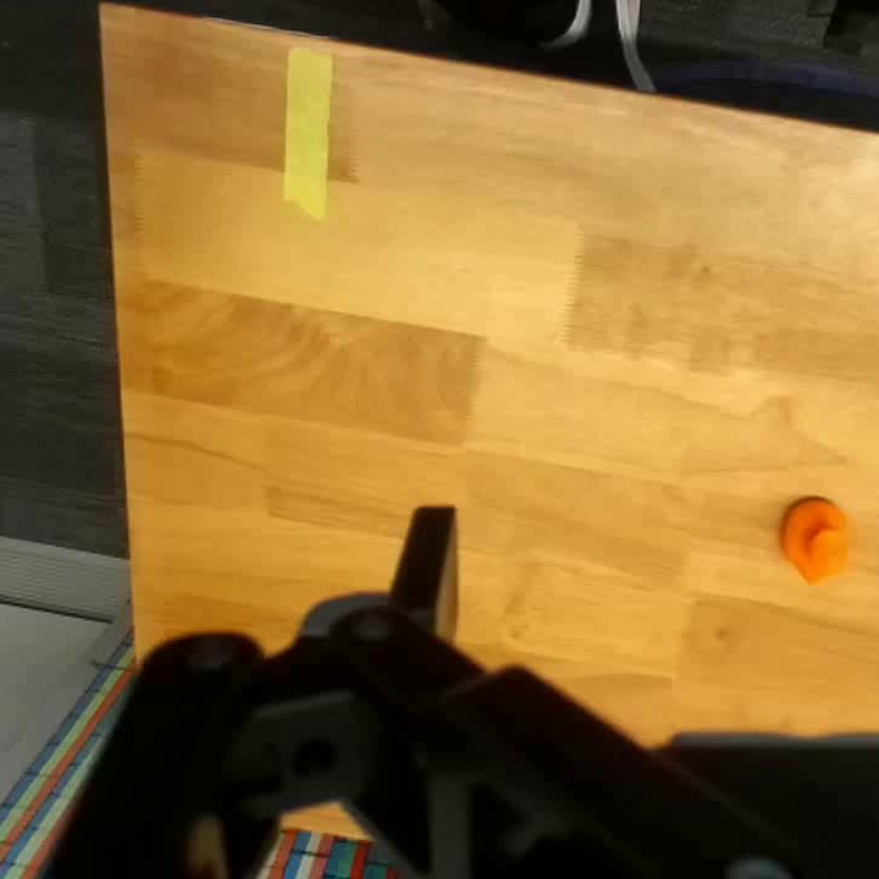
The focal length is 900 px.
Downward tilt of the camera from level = 63 degrees
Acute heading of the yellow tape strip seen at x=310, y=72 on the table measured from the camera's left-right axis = 84 degrees
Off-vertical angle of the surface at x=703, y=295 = 90 degrees
